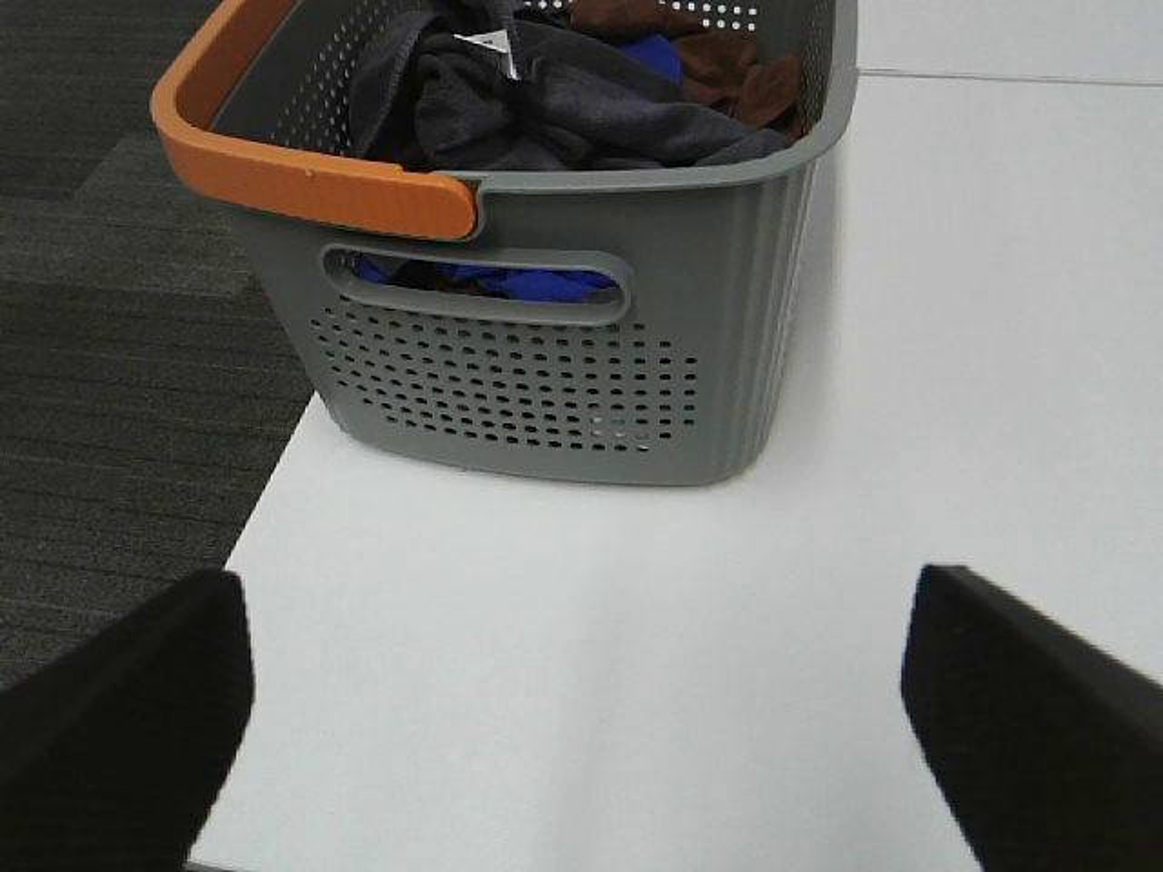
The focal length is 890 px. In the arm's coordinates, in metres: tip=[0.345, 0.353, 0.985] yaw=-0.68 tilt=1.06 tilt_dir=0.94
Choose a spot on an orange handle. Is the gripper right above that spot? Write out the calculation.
Orange handle: pixel (300, 173)
Where the gripper would land: below the image
Error right in the image ≈ -0.099 m
Error up in the image ≈ 0.203 m
Image right, in the arm's axes = (cos(yaw), sin(yaw)) = (cos(-0.68), sin(-0.68)) = (0.778, -0.629)
Image up, in the arm's axes = (-sin(yaw), cos(yaw)) = (0.629, 0.778)
Move = error right × image right + error up × image up = -0.099 × (0.778, -0.629) + 0.203 × (0.629, 0.778) = (0.051, 0.220) m
Goal = tip + move = (0.345, 0.353) + (0.051, 0.220) = (0.396, 0.573) m
Distance to move = √(0.051² + 0.220²) = 0.226 m
Lined up (within 0.02 m)? 0.226 ≥ 0.02, so no
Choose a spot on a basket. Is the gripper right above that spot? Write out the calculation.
Basket: pixel (547, 373)
Where the gripper would land: below the image
Error right in the image ≈ -0.023 m
Error up in the image ≈ 0.197 m
Image right, in the arm's axes = (cos(yaw), sin(yaw)) = (cos(-0.68), sin(-0.68)) = (0.778, -0.629)
Image up, in the arm's axes = (-sin(yaw), cos(yaw)) = (0.629, 0.778)
Move = error right × image right + error up × image up = -0.023 × (0.778, -0.629) + 0.197 × (0.629, 0.778) = (0.106, 0.168) m
Goal = tip + move = (0.345, 0.353) + (0.106, 0.168) = (0.451, 0.521) m
Distance to move = √(0.106² + 0.168²) = 0.199 m
Lined up (within 0.02 m)? 0.199 ≥ 0.02, so no
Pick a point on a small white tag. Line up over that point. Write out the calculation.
Small white tag: pixel (487, 40)
Where the gripper would land: below the image
Error right in the image ≈ -0.049 m
Error up in the image ≈ 0.351 m
Image right, in the arm's axes = (cos(yaw), sin(yaw)) = (cos(-0.68), sin(-0.68)) = (0.778, -0.629)
Image up, in the arm's axes = (-sin(yaw), cos(yaw)) = (0.629, 0.778)
Move = error right × image right + error up × image up = -0.049 × (0.778, -0.629) + 0.351 × (0.629, 0.778) = (0.183, 0.304) m
Goal = tip + move = (0.345, 0.353) + (0.183, 0.304) = (0.528, 0.657) m
Distance to move = √(0.183² + 0.304²) = 0.355 m
Lined up before the move (within 0.02 m)? 0.355 ≥ 0.02, so no
